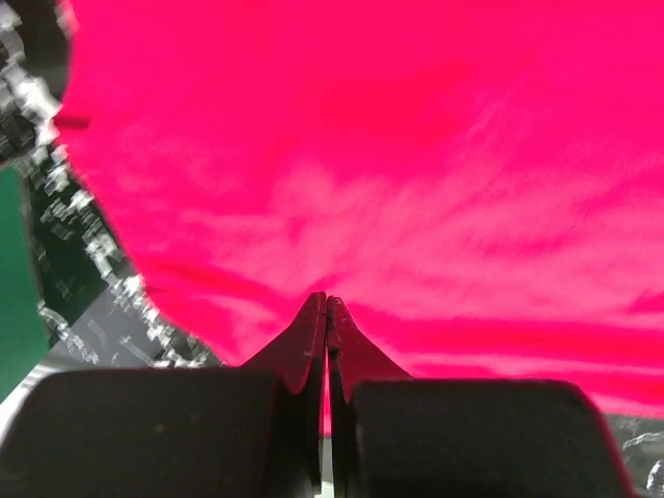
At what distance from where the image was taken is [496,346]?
0.250 metres

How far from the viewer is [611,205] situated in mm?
175

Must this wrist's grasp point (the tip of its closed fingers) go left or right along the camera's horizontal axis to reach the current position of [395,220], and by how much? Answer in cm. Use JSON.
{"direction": "right", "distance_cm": 3.5}

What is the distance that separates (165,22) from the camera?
17.4cm

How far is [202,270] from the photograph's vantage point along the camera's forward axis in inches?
10.75

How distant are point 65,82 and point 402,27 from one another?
6.91 inches

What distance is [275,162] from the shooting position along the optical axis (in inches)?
8.11

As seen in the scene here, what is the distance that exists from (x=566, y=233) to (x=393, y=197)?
8.4cm

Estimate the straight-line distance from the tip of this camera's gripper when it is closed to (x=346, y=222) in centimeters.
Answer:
8.1

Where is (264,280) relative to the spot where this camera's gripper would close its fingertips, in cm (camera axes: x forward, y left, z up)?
(11.9, 4.4, 0.1)

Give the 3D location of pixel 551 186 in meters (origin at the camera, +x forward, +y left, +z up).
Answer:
(0.177, -0.096, 0.029)

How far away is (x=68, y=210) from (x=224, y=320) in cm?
13.2

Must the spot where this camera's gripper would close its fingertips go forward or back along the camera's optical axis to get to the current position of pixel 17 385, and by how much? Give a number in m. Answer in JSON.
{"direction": "back", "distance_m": 0.116}

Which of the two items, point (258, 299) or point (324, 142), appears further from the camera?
point (258, 299)

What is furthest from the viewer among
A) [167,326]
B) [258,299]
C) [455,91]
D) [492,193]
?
[167,326]

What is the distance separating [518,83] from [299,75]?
0.089 meters

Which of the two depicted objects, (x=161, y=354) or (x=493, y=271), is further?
(x=161, y=354)

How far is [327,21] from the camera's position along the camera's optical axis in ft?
0.517

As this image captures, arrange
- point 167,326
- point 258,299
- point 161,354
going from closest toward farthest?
point 258,299 < point 167,326 < point 161,354

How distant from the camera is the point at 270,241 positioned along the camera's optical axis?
9.57 inches

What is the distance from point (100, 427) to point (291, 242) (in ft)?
0.689

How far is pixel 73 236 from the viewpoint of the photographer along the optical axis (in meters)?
0.296

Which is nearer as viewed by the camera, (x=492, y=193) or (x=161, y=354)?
(x=492, y=193)

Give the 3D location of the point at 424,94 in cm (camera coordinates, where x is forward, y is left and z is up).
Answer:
(16.7, -3.8, 6.5)

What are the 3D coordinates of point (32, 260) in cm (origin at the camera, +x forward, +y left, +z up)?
(33.2, 25.0, -0.7)

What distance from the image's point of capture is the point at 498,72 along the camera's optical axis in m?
0.153

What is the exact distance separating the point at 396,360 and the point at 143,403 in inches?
2.43
